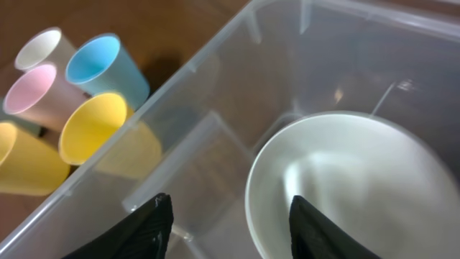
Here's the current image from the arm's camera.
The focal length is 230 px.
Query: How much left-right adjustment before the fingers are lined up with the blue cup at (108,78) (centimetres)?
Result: 14.0 centimeters left
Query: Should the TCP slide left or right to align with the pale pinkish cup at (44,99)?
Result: left
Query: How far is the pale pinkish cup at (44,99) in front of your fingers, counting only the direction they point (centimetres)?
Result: 18.9 centimeters
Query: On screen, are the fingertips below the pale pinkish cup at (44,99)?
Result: yes
